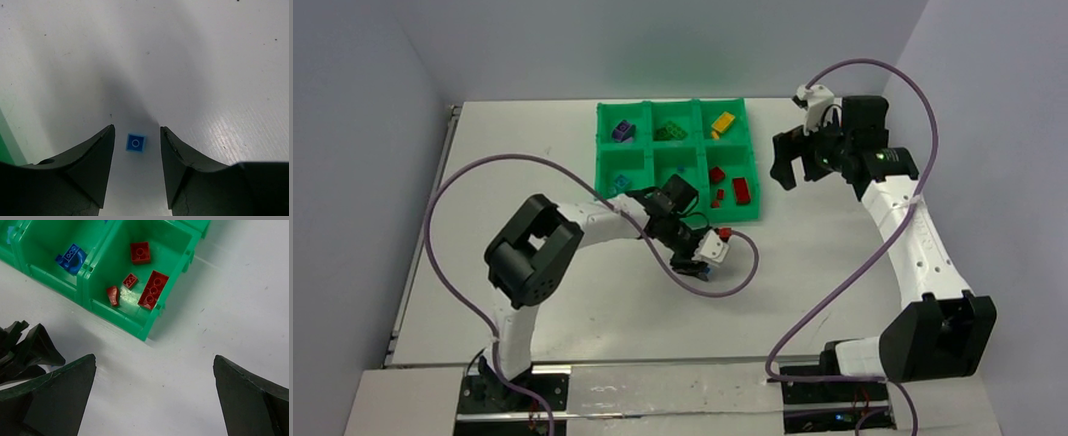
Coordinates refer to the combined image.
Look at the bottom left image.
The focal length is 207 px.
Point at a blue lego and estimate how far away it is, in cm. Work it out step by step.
Position in the image: (71, 257)
Edges: (63, 268), (80, 248)
Span in the image = sqrt((80 - 63)**2 + (268 - 248)**2) = 26 px
Real span ~ 4.7 cm
Depth = focal length * real span / span in the image = 207 * 4.7 / 26 = 37.4 cm
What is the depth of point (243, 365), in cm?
36.3
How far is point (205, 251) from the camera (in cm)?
37.3
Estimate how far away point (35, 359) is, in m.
0.28
